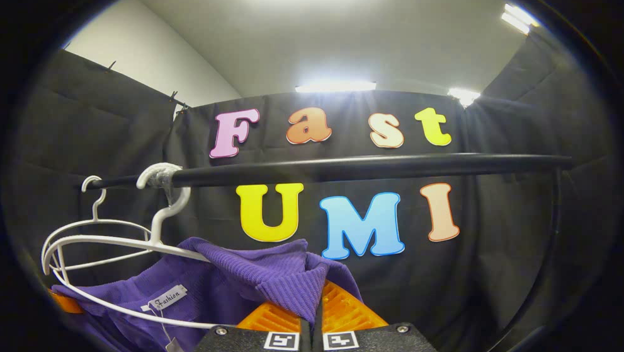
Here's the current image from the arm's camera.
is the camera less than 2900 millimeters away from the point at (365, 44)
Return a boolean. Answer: true
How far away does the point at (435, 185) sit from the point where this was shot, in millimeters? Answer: approx. 806 millimeters
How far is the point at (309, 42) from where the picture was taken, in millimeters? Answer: approx. 1827 millimeters
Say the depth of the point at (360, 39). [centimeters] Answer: approx. 173.7 centimeters
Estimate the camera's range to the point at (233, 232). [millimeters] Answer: approx. 848 millimeters
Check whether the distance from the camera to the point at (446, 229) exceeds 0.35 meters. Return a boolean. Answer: true
